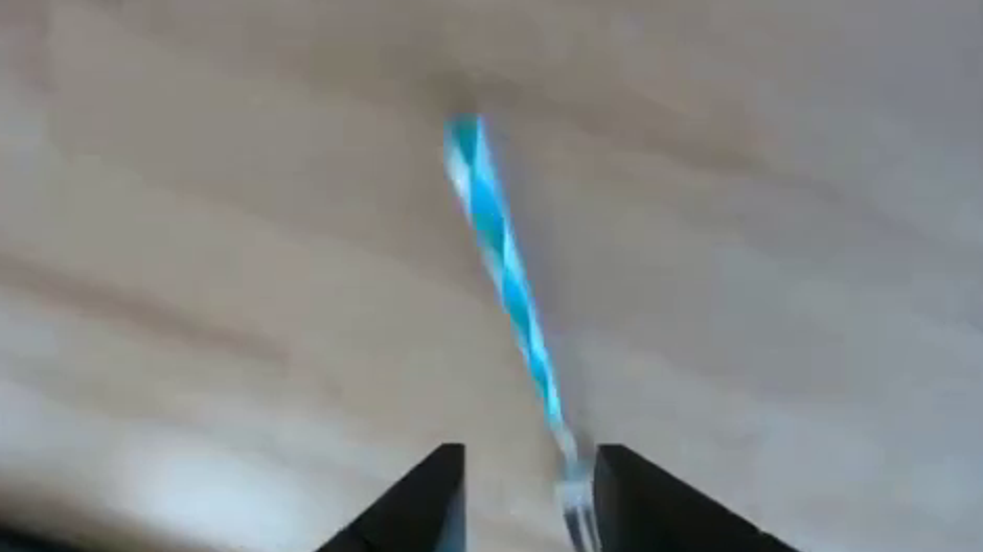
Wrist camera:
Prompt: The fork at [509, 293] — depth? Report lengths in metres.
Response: 0.212 meters

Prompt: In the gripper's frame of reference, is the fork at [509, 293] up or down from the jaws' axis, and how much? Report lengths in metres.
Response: up 0.003 meters

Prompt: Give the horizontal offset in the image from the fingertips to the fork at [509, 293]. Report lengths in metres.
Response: left 0.002 meters

